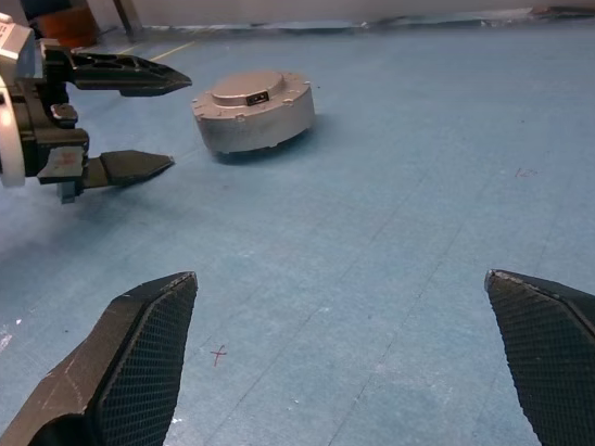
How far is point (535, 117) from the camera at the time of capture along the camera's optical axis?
0.328 m

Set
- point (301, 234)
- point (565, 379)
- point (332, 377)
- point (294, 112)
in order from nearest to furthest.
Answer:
point (565, 379) < point (332, 377) < point (301, 234) < point (294, 112)

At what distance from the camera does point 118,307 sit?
0.076 meters

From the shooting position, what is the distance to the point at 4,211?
14.14 inches

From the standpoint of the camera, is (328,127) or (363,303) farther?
(328,127)

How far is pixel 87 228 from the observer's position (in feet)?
1.028

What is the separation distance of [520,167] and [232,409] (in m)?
0.231

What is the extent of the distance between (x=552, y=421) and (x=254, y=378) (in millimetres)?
139

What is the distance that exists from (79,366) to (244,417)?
13.2 cm

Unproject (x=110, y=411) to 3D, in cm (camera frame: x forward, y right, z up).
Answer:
(6.0, -2.7, -2.7)

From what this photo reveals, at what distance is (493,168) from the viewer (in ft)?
0.934

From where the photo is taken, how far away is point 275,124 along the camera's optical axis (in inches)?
13.05

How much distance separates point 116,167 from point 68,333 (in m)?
0.153

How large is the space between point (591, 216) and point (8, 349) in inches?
13.01

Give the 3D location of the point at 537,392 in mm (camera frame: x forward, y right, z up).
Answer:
(82, 47, -33)

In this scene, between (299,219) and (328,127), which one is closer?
(299,219)

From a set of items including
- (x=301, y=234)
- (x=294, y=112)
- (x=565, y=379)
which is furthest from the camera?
(x=294, y=112)

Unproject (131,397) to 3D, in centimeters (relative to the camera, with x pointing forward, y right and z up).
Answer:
(6.7, -2.6, -2.8)

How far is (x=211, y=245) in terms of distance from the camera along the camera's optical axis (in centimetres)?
27.2

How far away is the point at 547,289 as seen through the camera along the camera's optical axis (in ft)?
0.267

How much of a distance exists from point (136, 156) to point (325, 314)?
0.752 ft

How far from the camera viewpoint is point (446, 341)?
0.189 m

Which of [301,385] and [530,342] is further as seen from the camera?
[301,385]
